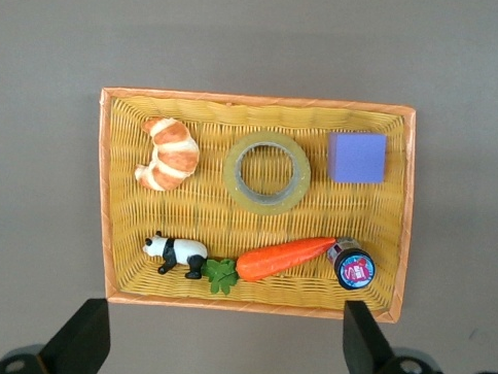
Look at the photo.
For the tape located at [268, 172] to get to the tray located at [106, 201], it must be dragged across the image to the left.
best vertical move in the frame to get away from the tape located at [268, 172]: down
